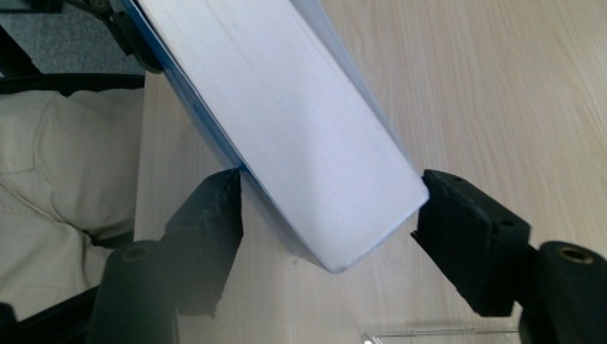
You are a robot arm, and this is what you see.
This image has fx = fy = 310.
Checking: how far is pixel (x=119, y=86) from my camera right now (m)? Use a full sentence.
Seen from the camera, pixel (x=119, y=86) lies at a depth of 0.466m.
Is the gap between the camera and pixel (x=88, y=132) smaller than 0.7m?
yes
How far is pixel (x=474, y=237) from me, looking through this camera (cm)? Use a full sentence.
The camera is separated from pixel (x=474, y=237) by 7.2cm.
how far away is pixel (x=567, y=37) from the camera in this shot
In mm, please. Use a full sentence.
Relative to the camera, pixel (x=567, y=37) sits at a depth of 379mm.
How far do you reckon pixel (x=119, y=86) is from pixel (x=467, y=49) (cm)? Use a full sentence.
distance from pixel (x=119, y=86) to pixel (x=467, y=49) is roughly 48.2cm
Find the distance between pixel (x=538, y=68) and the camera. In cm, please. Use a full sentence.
The distance between the lens and pixel (x=538, y=68) is 36.5cm.
